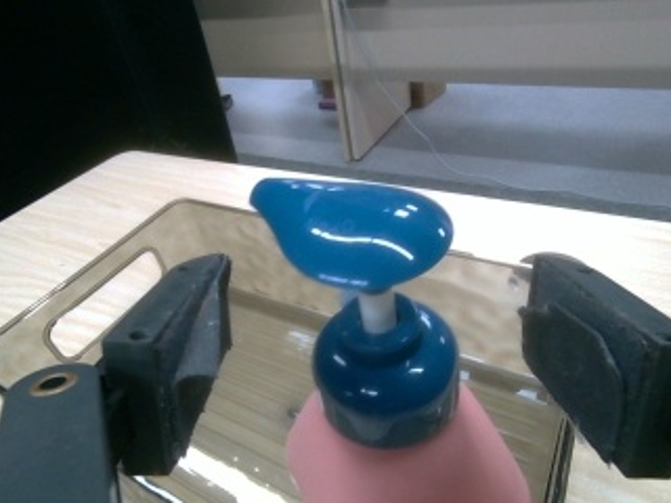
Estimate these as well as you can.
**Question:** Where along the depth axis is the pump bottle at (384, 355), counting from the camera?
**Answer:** 10.3 centimetres.

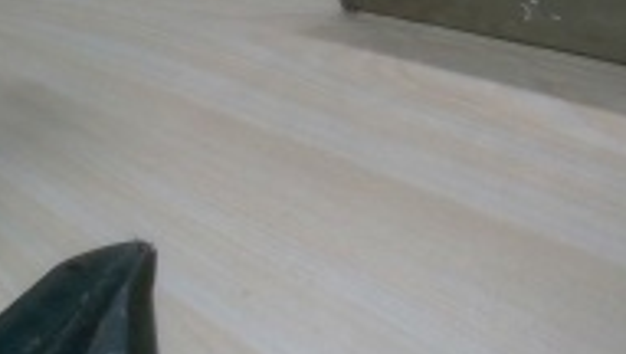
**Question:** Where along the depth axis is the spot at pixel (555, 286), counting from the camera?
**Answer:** 20.0 centimetres.

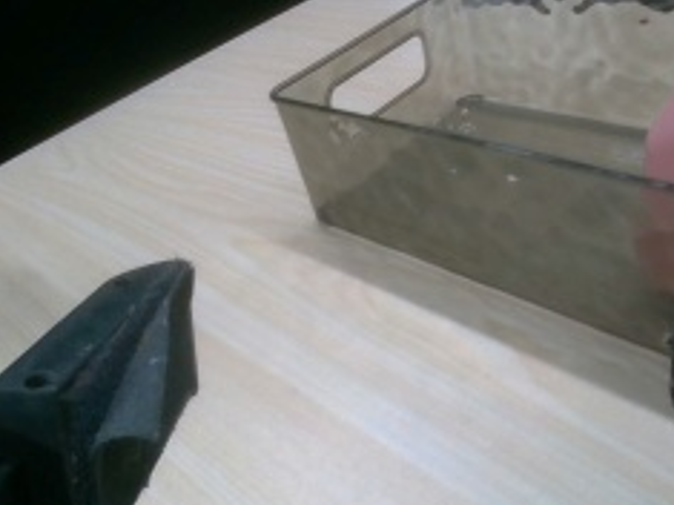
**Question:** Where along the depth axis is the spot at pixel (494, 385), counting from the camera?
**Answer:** 23.5 centimetres.

